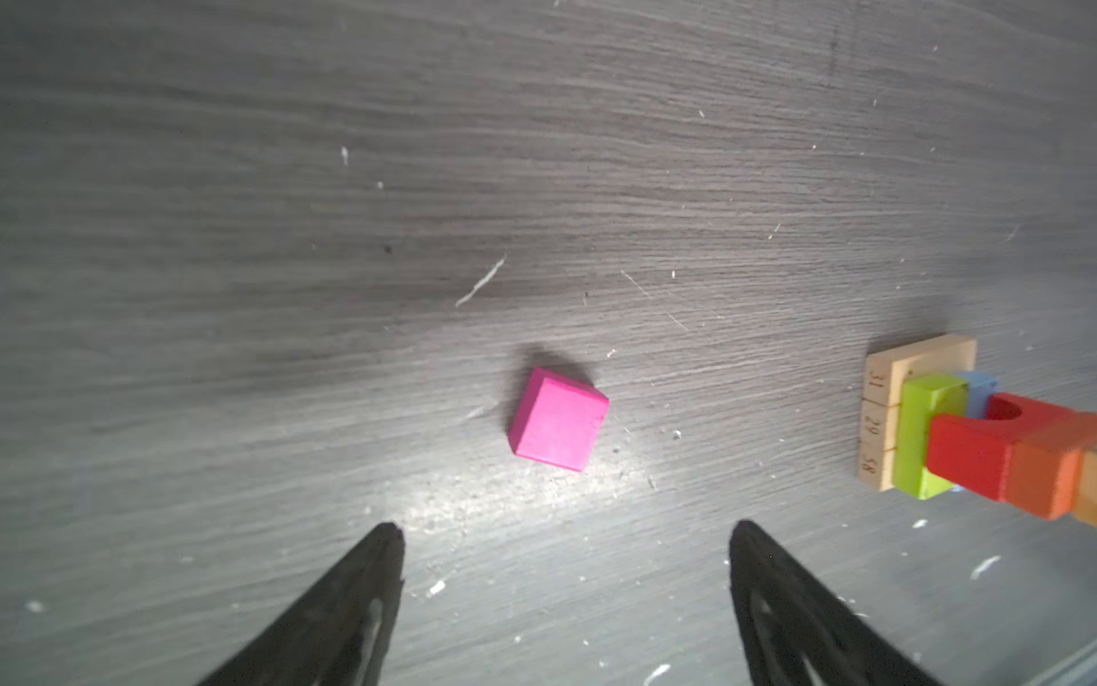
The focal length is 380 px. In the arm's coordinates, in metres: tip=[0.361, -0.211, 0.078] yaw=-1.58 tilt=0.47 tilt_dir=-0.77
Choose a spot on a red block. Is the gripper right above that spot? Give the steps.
Red block: pixel (973, 452)
Where the gripper would land: (511, 453)
Offset right in the picture ≈ 0.217 m
Offset up in the picture ≈ -0.018 m
Picture right, in the arm's axes = (cos(yaw), sin(yaw)) = (cos(-1.58), sin(-1.58)) = (-0.009, -1.000)
Picture up, in the arm's axes = (-sin(yaw), cos(yaw)) = (1.000, -0.009)
Move = offset right × picture right + offset up × picture up = 0.217 × (-0.009, -1.000) + (-0.018) × (1.000, -0.009) = (-0.020, -0.217) m
Goal = tip + move = (0.361, -0.211) + (-0.020, -0.217) = (0.341, -0.428) m
Distance to move = √((-0.020)² + (-0.217)²) = 0.218 m
Lined up (within 0.02 m)? 0.218 ≥ 0.02, so no
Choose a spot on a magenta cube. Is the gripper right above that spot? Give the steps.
Magenta cube: pixel (557, 421)
Where the gripper would land: (511, 453)
Offset right in the picture ≈ 0.016 m
Offset up in the picture ≈ 0.012 m
Picture right, in the arm's axes = (cos(yaw), sin(yaw)) = (cos(-1.58), sin(-1.58)) = (-0.009, -1.000)
Picture up, in the arm's axes = (-sin(yaw), cos(yaw)) = (1.000, -0.009)
Move = offset right × picture right + offset up × picture up = 0.016 × (-0.009, -1.000) + 0.012 × (1.000, -0.009) = (0.012, -0.016) m
Goal = tip + move = (0.361, -0.211) + (0.012, -0.016) = (0.373, -0.227) m
Distance to move = √(0.012² + (-0.016)²) = 0.02000 m
Lined up (within 0.02 m)? 0.02000 ≥ 0.02, so no
